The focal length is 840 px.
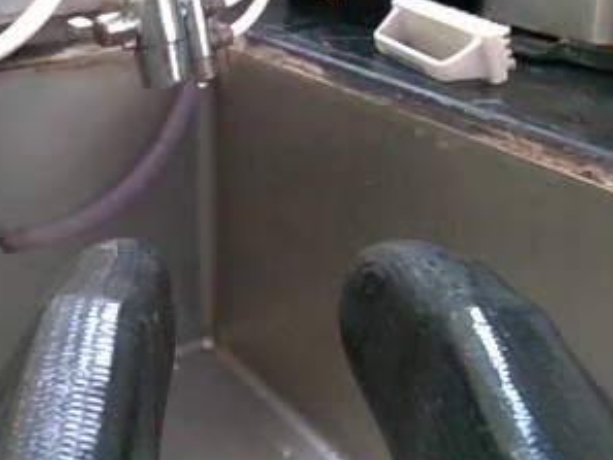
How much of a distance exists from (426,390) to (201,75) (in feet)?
0.947

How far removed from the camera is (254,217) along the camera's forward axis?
47.5cm

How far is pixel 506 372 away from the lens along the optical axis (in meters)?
0.070

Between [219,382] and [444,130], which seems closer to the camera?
[444,130]

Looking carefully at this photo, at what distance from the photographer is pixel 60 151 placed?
44.3 cm

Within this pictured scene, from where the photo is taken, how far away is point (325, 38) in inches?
17.19

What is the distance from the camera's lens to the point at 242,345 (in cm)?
52.1

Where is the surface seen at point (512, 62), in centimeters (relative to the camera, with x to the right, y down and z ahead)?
(9.0, -7.4, 37.4)

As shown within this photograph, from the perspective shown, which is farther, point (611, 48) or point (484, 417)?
point (611, 48)

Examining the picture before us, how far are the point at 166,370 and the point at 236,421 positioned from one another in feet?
1.374

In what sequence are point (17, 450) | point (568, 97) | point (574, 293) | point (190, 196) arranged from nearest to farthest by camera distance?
point (17, 450) < point (574, 293) < point (568, 97) < point (190, 196)

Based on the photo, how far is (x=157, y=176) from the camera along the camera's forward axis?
48.7 cm

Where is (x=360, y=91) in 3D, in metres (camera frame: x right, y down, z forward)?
(0.024, -0.064, 0.387)

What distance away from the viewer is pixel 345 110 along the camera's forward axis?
393 mm

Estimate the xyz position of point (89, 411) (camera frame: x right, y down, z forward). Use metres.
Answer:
(-0.017, 0.014, 0.062)

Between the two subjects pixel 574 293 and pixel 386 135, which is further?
pixel 386 135

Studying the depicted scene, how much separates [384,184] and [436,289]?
304 mm

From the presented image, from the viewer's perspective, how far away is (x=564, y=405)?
0.221 ft

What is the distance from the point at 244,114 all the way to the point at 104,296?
39.0cm

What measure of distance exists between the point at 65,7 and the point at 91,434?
17.46 inches

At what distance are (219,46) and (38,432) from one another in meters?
0.320

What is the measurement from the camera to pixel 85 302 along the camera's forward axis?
7.5cm

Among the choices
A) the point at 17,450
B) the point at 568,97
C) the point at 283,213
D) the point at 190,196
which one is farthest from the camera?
the point at 190,196
